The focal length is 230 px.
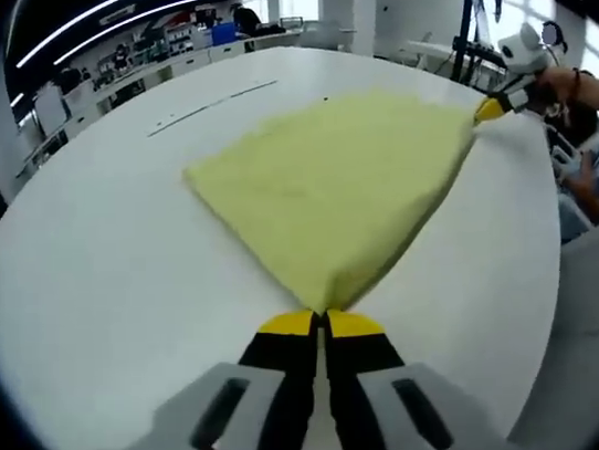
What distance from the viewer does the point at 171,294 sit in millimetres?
150

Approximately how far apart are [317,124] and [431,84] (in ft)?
1.331

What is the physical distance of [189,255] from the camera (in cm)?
17.1

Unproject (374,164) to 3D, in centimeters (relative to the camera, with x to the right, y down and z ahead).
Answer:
(7.1, -5.8, 20.9)

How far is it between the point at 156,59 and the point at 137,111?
5393 mm

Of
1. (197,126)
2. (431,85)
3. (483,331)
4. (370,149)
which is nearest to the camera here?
(483,331)

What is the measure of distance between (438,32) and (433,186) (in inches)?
191.55

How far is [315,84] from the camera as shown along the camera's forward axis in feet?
1.362

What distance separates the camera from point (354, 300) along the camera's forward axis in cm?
13.5

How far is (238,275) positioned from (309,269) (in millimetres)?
52

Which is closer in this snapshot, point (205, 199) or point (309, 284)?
point (309, 284)

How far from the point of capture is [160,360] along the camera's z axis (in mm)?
117

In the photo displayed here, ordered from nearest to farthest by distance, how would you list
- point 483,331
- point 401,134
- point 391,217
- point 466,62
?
point 483,331, point 391,217, point 401,134, point 466,62

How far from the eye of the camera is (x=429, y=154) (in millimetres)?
225

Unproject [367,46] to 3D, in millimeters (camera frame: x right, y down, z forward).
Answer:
(1220, -3353, 3315)

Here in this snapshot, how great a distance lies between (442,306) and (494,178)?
0.190m

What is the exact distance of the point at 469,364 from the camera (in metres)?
0.097

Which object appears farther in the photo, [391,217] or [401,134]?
[401,134]

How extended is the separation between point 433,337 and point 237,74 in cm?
70.1

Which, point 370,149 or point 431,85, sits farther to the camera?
point 431,85

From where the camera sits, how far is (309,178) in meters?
0.198

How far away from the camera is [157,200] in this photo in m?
0.218

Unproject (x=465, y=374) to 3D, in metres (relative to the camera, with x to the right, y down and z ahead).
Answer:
(0.099, 0.095, 0.094)
